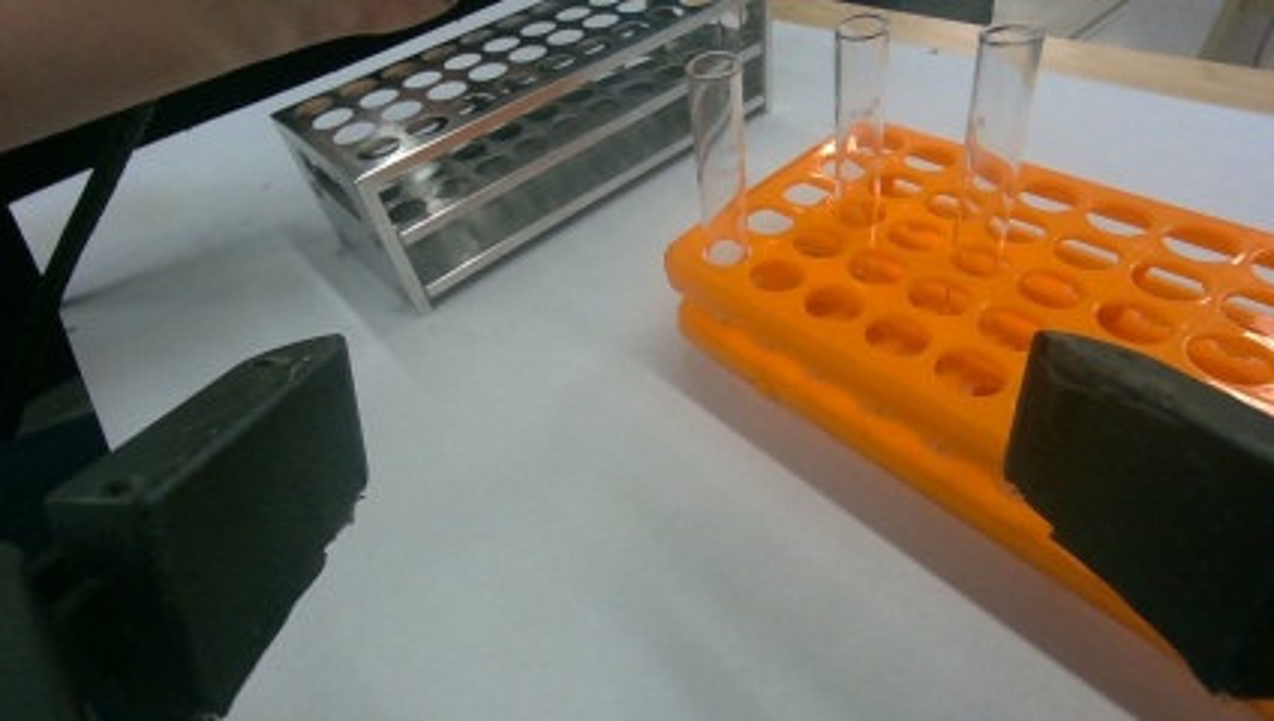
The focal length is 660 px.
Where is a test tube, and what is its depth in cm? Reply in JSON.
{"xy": [1011, 43], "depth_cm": 16.4}
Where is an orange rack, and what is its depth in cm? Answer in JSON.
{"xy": [881, 337], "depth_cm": 19.6}
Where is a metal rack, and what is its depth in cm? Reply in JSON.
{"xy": [479, 139], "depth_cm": 29.9}
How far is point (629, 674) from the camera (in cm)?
18.0
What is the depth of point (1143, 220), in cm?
21.1
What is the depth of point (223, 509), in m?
0.062
